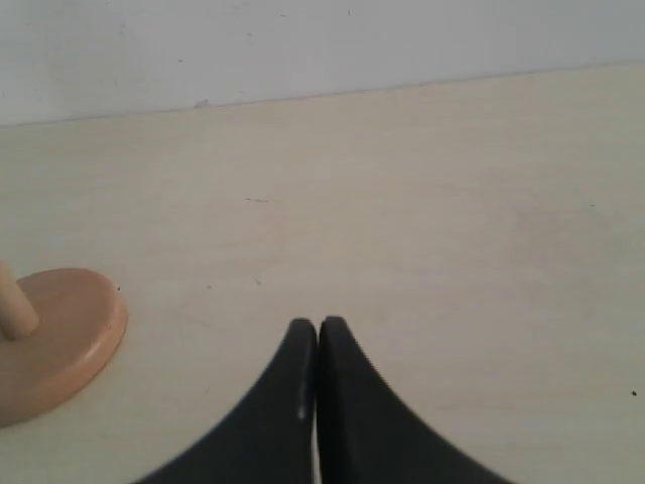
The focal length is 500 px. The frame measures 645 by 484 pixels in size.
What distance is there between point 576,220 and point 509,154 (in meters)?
0.113

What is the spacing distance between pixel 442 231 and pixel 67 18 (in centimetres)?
52.6

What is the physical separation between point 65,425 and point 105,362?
0.045 m

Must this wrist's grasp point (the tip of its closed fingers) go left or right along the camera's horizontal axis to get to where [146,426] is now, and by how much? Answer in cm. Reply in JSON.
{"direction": "left", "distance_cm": 10.2}

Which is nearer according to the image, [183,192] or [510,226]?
[510,226]

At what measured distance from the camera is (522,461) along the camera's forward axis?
251 millimetres

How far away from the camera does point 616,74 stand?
1.958 feet

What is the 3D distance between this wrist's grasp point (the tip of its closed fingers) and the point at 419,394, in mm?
190

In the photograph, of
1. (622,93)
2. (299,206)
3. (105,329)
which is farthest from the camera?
(622,93)

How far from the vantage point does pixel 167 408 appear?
0.303 metres

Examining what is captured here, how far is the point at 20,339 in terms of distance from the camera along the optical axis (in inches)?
13.31

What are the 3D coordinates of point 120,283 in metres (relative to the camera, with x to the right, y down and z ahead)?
(-0.162, 0.050, 0.404)

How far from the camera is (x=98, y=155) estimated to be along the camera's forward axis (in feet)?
1.972

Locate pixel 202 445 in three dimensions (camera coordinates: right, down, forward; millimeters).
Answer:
(-16, 30, 67)

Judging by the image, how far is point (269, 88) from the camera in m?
0.657

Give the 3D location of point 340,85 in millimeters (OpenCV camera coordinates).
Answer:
(25, -179, 652)

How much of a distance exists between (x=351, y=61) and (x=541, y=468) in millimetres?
509

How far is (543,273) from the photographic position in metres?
0.352

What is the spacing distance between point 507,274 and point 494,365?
8.0 centimetres

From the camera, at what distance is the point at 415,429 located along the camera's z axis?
0.240ft

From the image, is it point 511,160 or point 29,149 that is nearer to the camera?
point 511,160

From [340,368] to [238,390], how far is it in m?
0.235

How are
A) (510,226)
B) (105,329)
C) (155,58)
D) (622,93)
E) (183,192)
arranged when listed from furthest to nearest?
(155,58) → (622,93) → (183,192) → (510,226) → (105,329)

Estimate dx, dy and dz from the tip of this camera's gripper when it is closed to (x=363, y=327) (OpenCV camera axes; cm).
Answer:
(2.9, 3.9, 21.4)

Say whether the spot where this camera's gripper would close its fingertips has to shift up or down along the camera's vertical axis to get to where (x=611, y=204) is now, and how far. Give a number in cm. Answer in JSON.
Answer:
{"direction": "up", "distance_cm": 4.6}

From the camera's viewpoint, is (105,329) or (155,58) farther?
(155,58)

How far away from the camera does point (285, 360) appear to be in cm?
9.3
